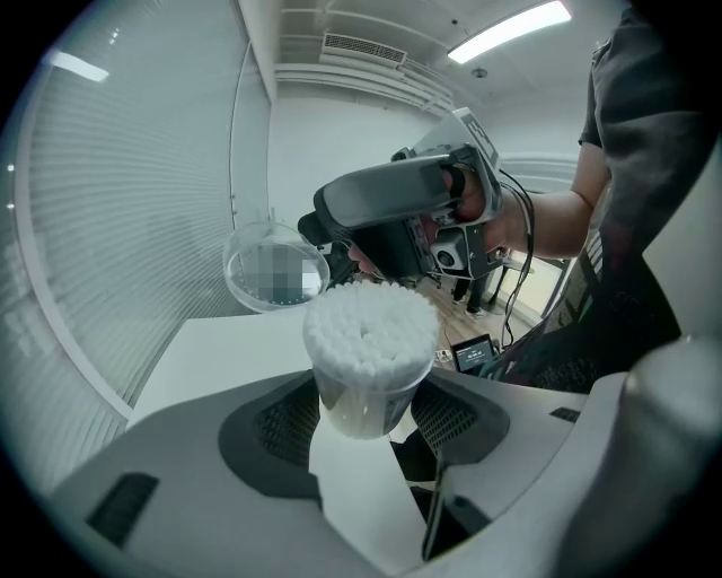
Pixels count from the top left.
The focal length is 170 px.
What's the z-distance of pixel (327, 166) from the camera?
1.896 metres
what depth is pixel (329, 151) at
1.826 metres
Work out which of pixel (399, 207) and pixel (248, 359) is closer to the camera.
Pixel (399, 207)
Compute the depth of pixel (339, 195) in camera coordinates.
0.088 metres
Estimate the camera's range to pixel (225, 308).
0.825 metres
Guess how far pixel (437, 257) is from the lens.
0.153 metres
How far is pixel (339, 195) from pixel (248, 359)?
0.485 metres
